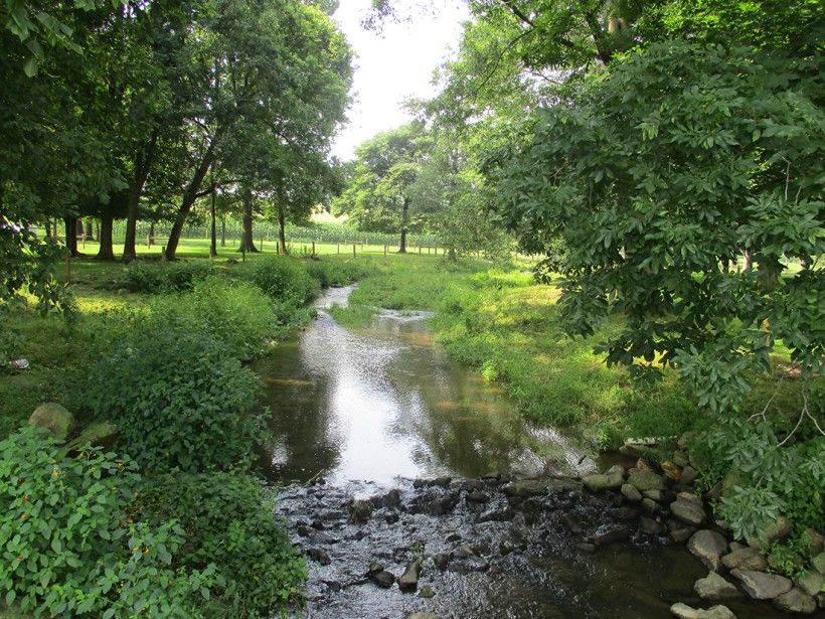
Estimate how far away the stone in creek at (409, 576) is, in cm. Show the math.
Endpoints: (412, 561), (406, 592)
Physical size: about 35.8 cm
Apparent size = sqrt((412 - 406)^2 + (592 - 561)^2) = 32 px
Focal length: about 540 px
Depth = focal length * physical size / apparent size = 540 * 35.8 / 32 = 604.1 cm
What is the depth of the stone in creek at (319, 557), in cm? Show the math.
Endpoints: (306, 549), (331, 562)
Physical size: about 34.0 cm
Apparent size = sqrt((331 - 306)^2 + (562 - 549)^2) = 28 px
Depth = focal length * physical size / apparent size = 540 * 34.0 / 28 = 655.7 cm
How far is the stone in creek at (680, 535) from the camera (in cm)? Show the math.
Endpoints: (669, 532), (694, 532)
Physical size: about 35.4 cm
Apparent size = 694 - 669 = 25 px
Depth = focal length * physical size / apparent size = 540 * 35.4 / 25 = 764.6 cm
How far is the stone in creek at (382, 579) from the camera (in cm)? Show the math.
Endpoints: (370, 578), (395, 578)
Physical size: about 28.6 cm
Apparent size = 395 - 370 = 25 px
Depth = focal length * physical size / apparent size = 540 * 28.6 / 25 = 617.8 cm
